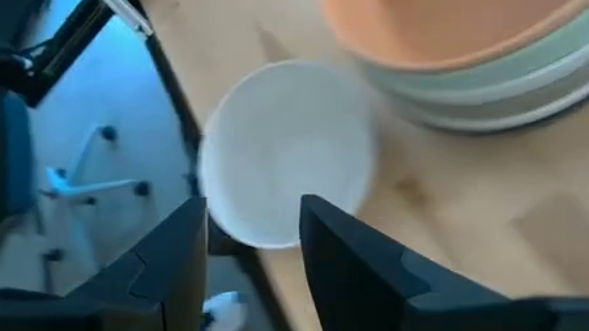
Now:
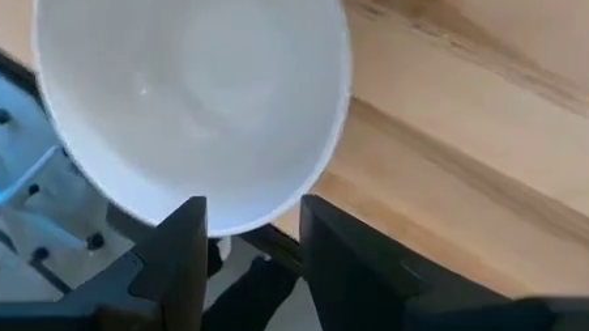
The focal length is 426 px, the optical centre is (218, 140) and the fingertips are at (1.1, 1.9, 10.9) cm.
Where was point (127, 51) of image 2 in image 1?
[258, 140]
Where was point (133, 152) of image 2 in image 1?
[229, 183]
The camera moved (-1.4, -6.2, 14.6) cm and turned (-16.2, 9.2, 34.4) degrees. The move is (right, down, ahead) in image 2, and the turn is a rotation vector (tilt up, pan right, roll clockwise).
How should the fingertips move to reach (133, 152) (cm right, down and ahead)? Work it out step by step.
Match in image 1: (229, 183)
Lens distortion: small
Without the rotation = (229, 183) rotated by (16.2, -9.2, -34.4) degrees = (151, 75)
Shift in y = 75 - 152 = -77 px
Pixels from centre = 75 - 140 = -65 px
Depth = (focal length * move down - pixels from centre * move ahead) / shift = (426 * (-6.2) - (-65) * 14.6) / (-77) = (-2641.2 - (-949)) / (-77) = -1692.2 / (-77) = 22.0 cm
Right of the camera = (x - centre x) * depth / focal length = (133 - 218) * 22.0 / 426 = -4.4 cm
Down from the camera = (y - centre y) * depth / focal length = (152 - 140) * 22.0 / 426 = 0.6 cm
From the fingertips = (right, down, depth) - fingertips = (-4.4, 0.6, 22.0) - (1.1, 1.9, 10.9) = (-5.5, -1.3, 11.1) cm
Is that point where the fingertips would close? no
